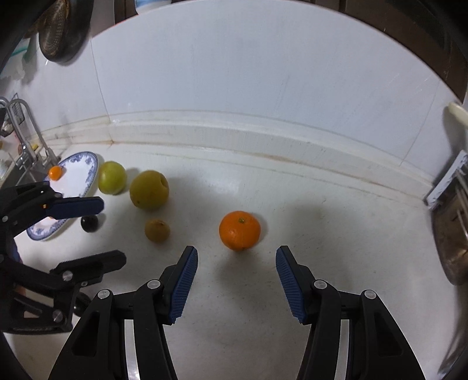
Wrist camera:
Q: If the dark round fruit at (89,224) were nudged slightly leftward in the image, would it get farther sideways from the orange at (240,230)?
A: yes
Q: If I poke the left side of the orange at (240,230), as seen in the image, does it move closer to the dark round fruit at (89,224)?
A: no
